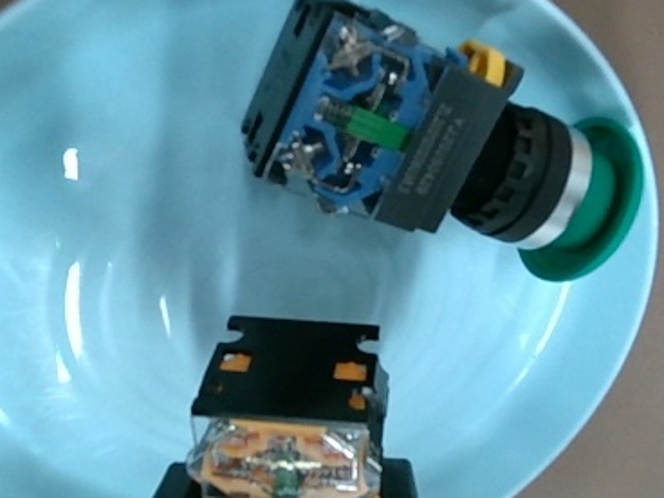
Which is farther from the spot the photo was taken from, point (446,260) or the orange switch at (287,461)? point (446,260)
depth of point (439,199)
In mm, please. 134 millimetres
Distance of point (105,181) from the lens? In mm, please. 149 millimetres
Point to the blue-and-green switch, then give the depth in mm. (428,147), 128 millimetres
